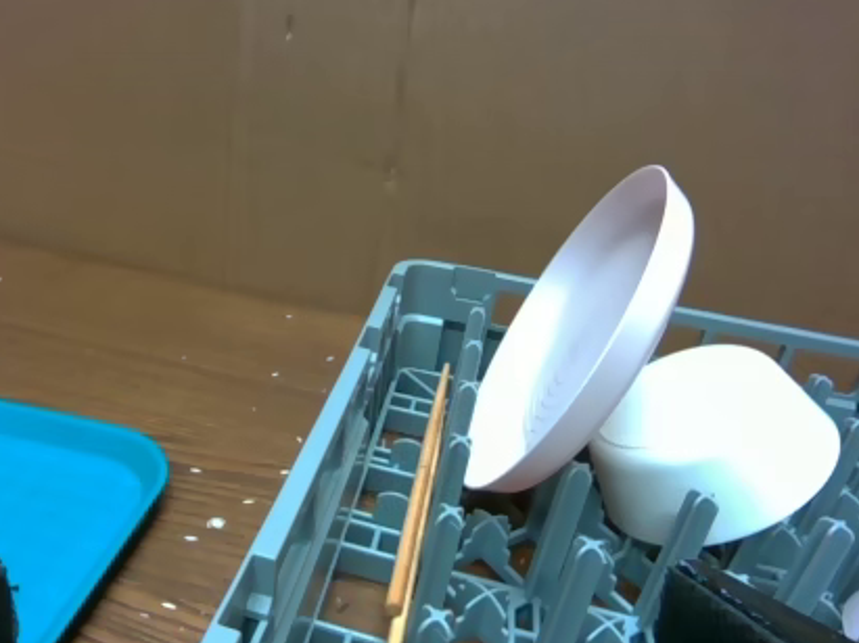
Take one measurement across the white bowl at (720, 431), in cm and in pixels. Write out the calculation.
Real size ~ 10.8 cm
Opposite edges: (628, 532), (786, 375)
Size in the image = sqrt((786 - 628)**2 + (532 - 375)**2) = 223 px
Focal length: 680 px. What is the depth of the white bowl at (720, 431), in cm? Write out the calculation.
Depth = focal length * real size / size in the image = 680 * 10.8 / 223 = 32.9 cm
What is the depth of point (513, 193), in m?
0.58
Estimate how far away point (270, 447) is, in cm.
44.5
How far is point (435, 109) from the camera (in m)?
0.56
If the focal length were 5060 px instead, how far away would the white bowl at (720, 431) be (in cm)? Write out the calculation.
Depth = focal length * real size / size in the image = 5060 * 10.8 / 223 = 245.1 cm
